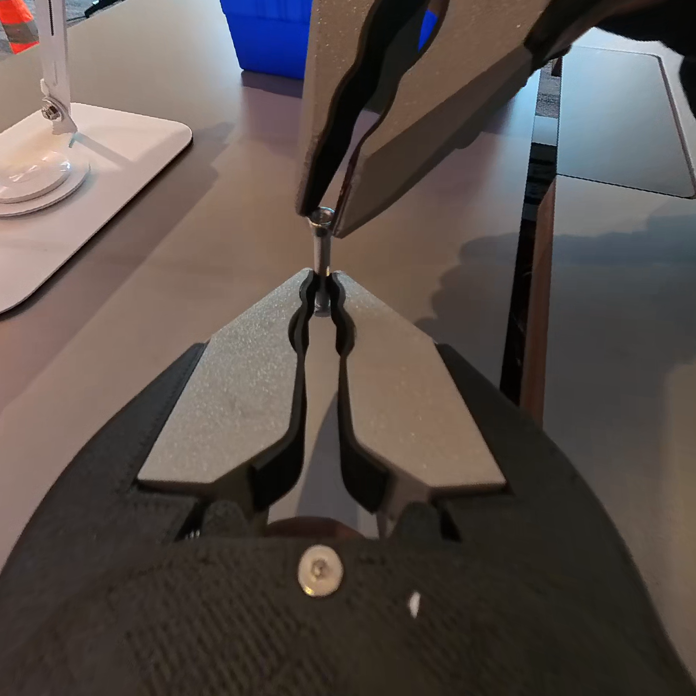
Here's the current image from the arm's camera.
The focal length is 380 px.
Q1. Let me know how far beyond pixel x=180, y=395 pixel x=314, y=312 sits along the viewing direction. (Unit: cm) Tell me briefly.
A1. 6.0 cm farther.

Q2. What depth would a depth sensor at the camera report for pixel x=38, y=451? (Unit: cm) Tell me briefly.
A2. About 17.2 cm.

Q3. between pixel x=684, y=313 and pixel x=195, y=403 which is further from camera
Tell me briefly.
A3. Farther: pixel x=684, y=313

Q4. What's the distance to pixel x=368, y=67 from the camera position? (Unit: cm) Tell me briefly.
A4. The camera is 9.9 cm from pixel x=368, y=67.

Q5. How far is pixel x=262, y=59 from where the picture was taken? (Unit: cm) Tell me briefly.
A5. Pixel x=262, y=59 sits about 35.2 cm away.

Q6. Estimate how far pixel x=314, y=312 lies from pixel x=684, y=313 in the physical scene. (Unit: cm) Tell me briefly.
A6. The distance is about 21.7 cm.

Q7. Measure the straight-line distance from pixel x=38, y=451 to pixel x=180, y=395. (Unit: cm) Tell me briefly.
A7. Around 14.7 cm.

